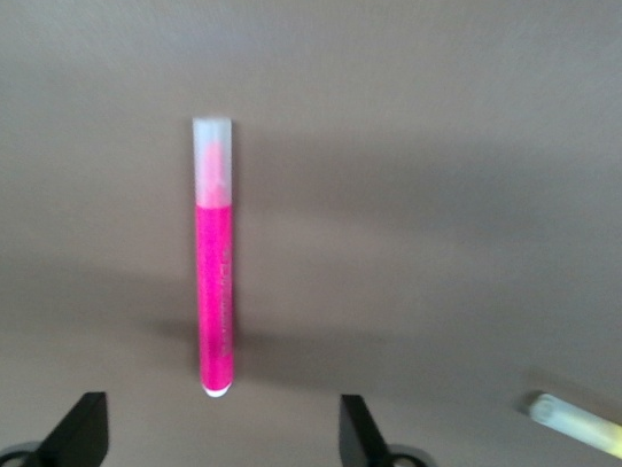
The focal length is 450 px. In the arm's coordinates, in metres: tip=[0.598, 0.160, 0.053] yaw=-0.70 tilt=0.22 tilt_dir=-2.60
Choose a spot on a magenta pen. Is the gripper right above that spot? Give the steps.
Magenta pen: at (212, 132)
Going straight down, the gripper lands at: (242, 334)
Gap right in the picture ≈ -0.008 m
Gap up in the picture ≈ 0.096 m
Picture right, in the arm's axes = (cos(yaw), sin(yaw)) = (cos(-0.70), sin(-0.70)) = (0.765, -0.644)
Picture up, in the arm's axes = (-sin(yaw), cos(yaw)) = (0.644, 0.765)
Move = gap right × picture right + gap up × picture up = -0.008 × (0.765, -0.644) + 0.096 × (0.644, 0.765) = (0.056, 0.079) m
New position = tip + move = (0.598, 0.160) + (0.056, 0.079) = (0.654, 0.239) m
Length of the move = √(0.056² + 0.079²) = 0.097 m
Lined up (within 0.02 m)? 0.097 ≥ 0.02, so no
